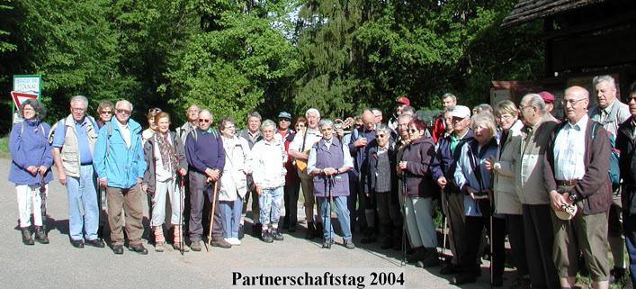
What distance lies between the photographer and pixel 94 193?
807cm

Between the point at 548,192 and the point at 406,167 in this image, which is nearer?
the point at 548,192

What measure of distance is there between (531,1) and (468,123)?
6.27 meters

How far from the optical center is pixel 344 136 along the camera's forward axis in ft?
33.9

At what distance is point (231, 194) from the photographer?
340 inches

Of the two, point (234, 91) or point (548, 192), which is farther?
point (234, 91)

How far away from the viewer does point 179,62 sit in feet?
122

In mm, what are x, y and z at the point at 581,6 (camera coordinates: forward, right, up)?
(10062, 4313, 2252)

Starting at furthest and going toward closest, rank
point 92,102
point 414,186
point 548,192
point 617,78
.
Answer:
point 92,102
point 617,78
point 414,186
point 548,192

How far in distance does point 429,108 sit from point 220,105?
34.6ft

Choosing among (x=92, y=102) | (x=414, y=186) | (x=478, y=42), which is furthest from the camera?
(x=92, y=102)

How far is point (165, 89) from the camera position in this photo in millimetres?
37219

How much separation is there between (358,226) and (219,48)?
23.8m

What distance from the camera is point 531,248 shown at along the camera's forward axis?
583cm

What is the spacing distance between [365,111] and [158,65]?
36.3 meters

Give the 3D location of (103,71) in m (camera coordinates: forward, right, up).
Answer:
(36.44, -12.74, 4.32)

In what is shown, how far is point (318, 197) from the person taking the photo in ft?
28.5

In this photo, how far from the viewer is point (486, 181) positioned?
6477 mm

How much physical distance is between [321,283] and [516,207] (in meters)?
2.23

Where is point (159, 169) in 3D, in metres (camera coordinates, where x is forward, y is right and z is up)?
(8.23, -2.12, -0.34)

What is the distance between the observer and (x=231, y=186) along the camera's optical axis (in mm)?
8664

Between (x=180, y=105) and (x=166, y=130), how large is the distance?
2854 cm

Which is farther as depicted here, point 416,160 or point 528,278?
point 416,160
